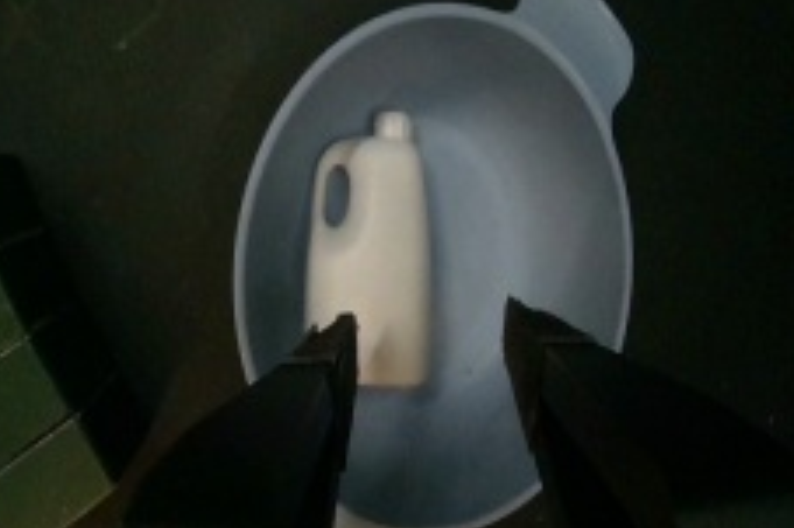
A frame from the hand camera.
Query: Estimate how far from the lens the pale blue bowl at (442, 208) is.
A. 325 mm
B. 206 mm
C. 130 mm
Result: B.
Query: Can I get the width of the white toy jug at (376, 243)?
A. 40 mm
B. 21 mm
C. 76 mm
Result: A.
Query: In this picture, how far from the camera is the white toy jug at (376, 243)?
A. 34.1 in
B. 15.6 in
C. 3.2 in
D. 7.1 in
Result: D.
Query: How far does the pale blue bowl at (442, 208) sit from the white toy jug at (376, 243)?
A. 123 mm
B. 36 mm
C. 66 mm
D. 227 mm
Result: B.
